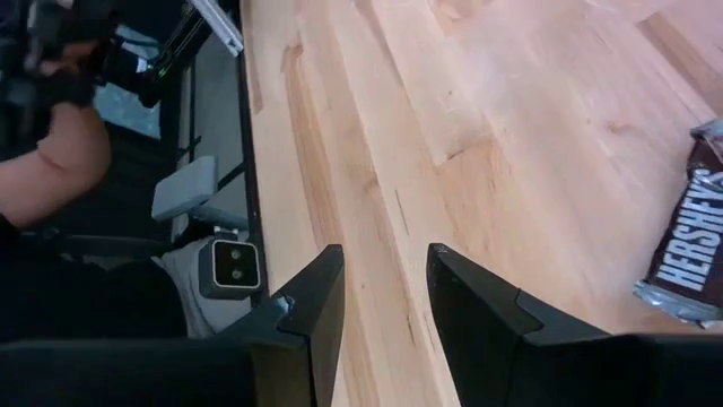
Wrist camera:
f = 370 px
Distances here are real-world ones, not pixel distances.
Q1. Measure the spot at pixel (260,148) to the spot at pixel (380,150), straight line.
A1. around 16.9 cm

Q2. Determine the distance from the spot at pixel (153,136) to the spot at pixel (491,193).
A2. around 279.7 cm

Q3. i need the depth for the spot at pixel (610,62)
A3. around 19.5 cm

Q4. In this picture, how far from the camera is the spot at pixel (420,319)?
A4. around 23.0 cm

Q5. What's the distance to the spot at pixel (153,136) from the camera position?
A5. around 253.6 cm

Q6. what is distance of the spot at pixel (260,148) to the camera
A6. around 40.1 cm

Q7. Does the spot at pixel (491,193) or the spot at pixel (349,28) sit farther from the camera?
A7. the spot at pixel (349,28)

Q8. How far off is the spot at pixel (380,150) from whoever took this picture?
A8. around 28.6 cm

